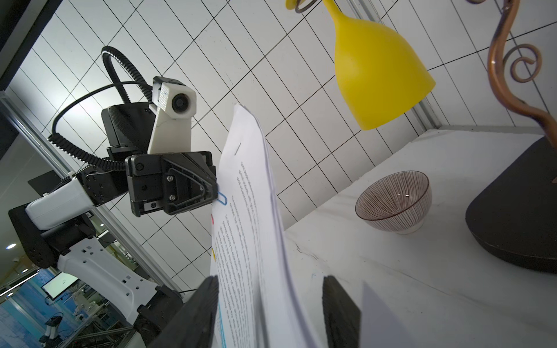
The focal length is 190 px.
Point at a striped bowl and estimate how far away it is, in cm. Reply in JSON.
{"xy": [393, 204], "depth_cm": 35.1}
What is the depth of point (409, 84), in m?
0.198
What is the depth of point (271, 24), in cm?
55.9
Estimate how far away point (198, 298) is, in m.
0.076
